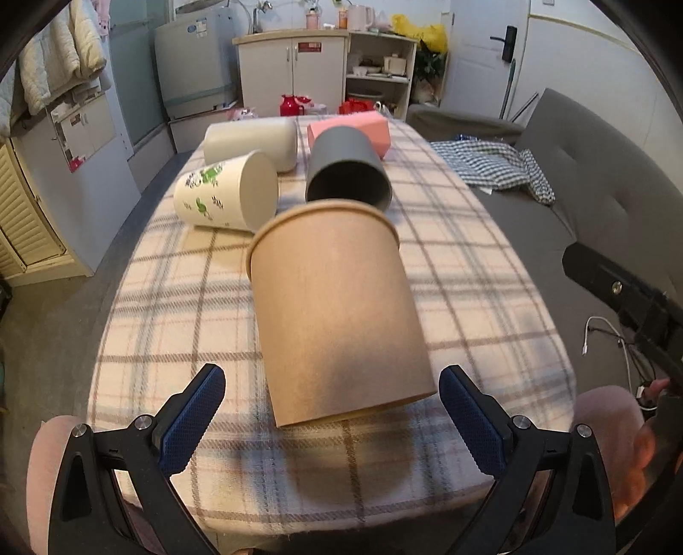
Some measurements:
1. Find the depth of the printed cup seen at (x=217, y=197). Answer in cm. Round it.
18
2. Which of the two, pixel (x=387, y=440) or pixel (x=156, y=201), is further from the camera?
pixel (x=156, y=201)
3. Let me know the depth of pixel (x=222, y=250). Answer in cm. Round it.
21
4. By how much does the camera's distance to pixel (x=151, y=310) exceed its distance to pixel (x=307, y=315)? Answer in cm. Round it.
8
5. Say the depth of pixel (x=499, y=338). Answer in cm. Round it.
17
6. depth from camera for pixel (x=218, y=354)
Answer in cm. Round it.
16
